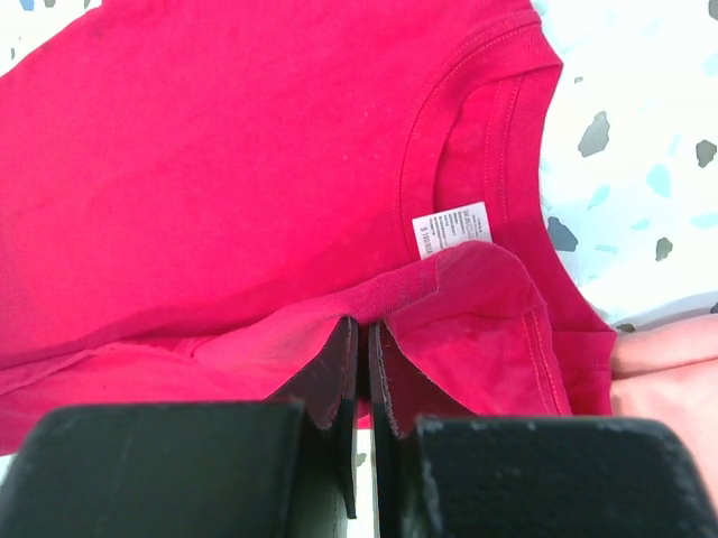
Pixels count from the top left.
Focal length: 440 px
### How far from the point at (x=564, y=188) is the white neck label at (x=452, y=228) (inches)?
It's about 2.4 inches.

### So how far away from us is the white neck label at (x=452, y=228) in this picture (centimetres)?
I'd say 24.5 centimetres.

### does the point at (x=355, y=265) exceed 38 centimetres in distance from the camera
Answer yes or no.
no

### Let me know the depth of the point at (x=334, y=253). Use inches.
Somewhere near 11.2 inches.

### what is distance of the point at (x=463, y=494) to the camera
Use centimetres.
It's about 3.0 centimetres away.

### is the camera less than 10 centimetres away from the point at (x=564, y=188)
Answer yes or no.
no

